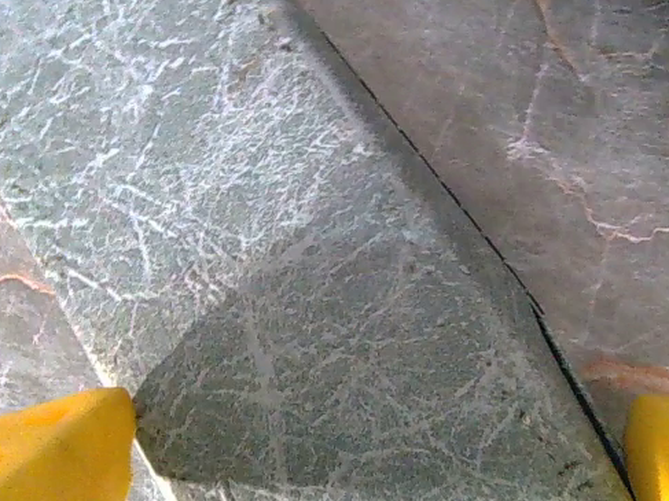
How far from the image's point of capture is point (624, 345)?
10.9 centimetres

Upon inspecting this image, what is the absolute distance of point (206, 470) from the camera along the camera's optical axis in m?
0.098

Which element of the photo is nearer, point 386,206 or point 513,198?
point 386,206

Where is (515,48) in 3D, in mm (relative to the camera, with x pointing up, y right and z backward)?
(45, 40, -114)

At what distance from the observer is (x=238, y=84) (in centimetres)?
10.1

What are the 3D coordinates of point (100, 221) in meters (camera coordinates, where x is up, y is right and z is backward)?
(0.006, -0.045, -0.108)

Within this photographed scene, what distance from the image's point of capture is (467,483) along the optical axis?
85mm

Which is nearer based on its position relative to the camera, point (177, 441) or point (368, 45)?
point (177, 441)

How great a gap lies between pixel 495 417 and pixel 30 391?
0.378 feet

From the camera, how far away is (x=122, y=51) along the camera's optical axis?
0.359ft

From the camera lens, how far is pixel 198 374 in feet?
0.325

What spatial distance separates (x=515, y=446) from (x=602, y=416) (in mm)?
39

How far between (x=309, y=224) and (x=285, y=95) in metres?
0.025

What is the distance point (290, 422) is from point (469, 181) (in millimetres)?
62

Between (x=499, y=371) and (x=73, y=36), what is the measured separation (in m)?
0.107

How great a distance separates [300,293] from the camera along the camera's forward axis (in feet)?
0.309

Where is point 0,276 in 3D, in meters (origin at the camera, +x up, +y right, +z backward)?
(-0.006, -0.084, -0.143)

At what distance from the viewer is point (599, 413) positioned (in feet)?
0.360

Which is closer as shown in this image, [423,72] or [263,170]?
[263,170]

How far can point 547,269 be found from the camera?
112mm

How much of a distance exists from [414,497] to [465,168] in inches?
2.63
